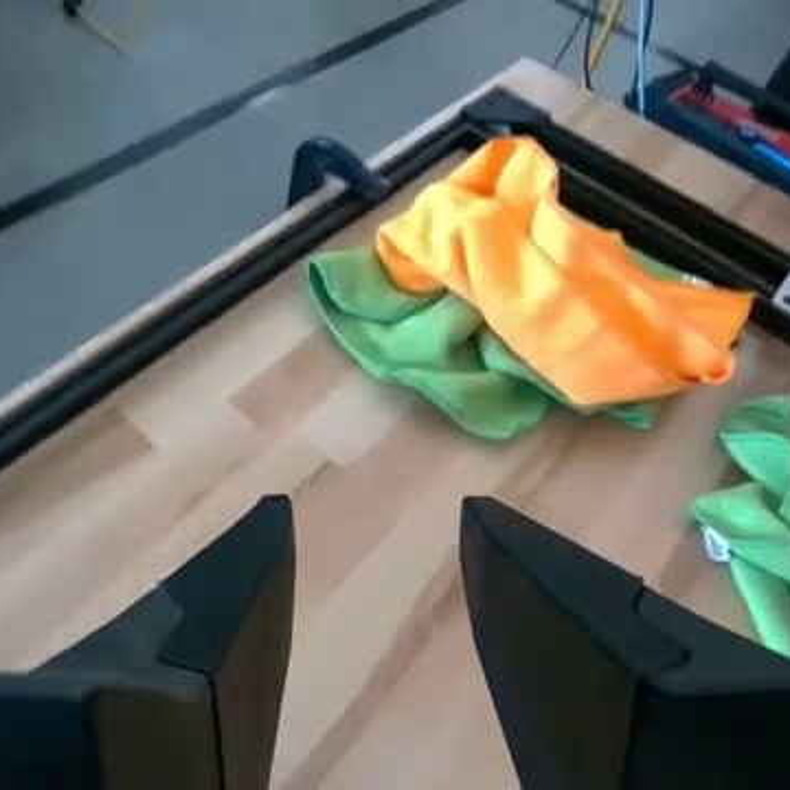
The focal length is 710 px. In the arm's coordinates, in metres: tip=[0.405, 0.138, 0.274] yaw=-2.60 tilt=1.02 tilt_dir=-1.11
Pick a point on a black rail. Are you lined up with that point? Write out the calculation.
Black rail: pixel (152, 341)
Where the gripper would land if it went straight down: below the image
Offset right in the image: about -0.085 m
Offset up in the image: about 0.261 m
Image right, in the arm's axes = (cos(yaw), sin(yaw)) = (cos(-2.60), sin(-2.60)) = (-0.857, -0.516)
Image up, in the arm's axes = (-sin(yaw), cos(yaw)) = (0.516, -0.857)
Move = offset right * image right + offset up * image up = -0.085 * (-0.857, -0.516) + 0.261 * (0.516, -0.857) = (0.208, -0.180) m
New position = tip + move = (0.405, 0.138) + (0.208, -0.180) = (0.613, -0.042) m
Distance to move = sqrt(0.208^2 + (-0.180)^2) = 0.275 m
Lined up (within 0.02 m)? 0.275 >= 0.02, so no
